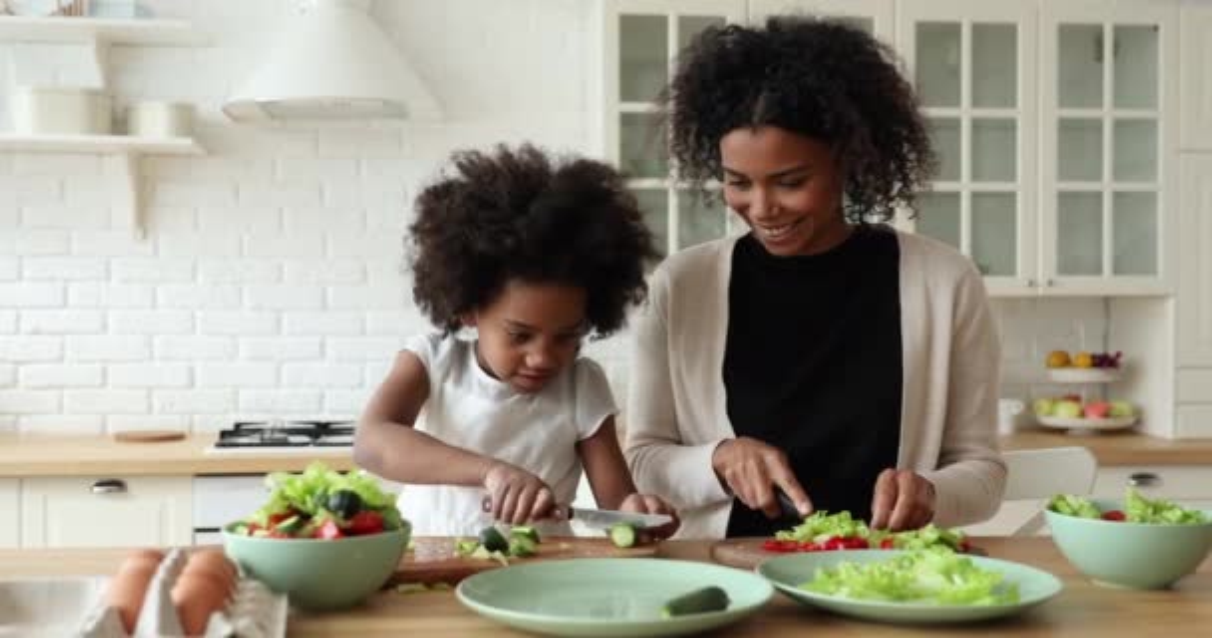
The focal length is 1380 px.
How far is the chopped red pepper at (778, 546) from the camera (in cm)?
156.9
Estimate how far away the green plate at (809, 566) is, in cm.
129.9
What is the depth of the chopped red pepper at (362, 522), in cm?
133.7
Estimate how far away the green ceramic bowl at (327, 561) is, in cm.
128.7
